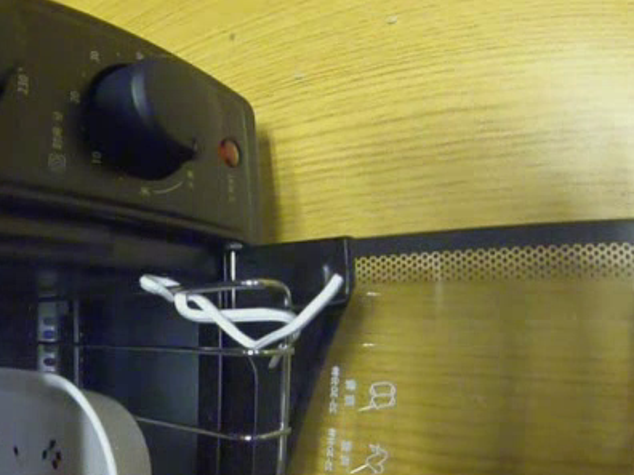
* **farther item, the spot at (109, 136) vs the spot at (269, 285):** The spot at (269, 285).
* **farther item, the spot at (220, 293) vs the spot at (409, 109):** The spot at (409, 109).
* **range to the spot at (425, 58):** 19.2cm.
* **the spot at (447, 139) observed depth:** 18.6cm.
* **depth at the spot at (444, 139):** 18.7cm.
